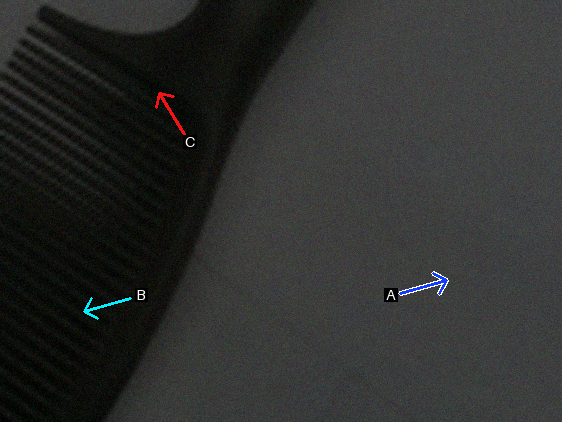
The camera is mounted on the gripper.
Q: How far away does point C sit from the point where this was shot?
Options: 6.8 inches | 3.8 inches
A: 6.8 inches
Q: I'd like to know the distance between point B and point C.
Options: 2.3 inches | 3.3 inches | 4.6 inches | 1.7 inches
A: 1.7 inches
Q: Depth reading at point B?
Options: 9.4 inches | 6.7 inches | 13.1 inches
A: 6.7 inches
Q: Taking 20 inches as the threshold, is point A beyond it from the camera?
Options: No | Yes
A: No
